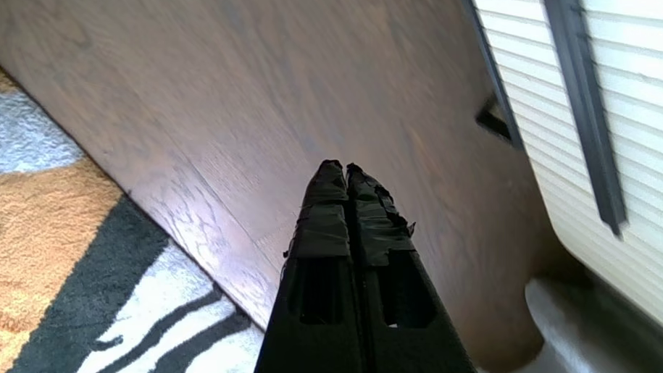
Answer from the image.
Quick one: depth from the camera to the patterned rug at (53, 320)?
61.7 cm
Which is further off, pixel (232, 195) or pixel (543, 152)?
Pixel (232, 195)
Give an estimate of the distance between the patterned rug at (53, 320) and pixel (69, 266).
9.2 cm
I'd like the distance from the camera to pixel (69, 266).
59.5 cm
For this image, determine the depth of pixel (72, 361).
65.1 cm
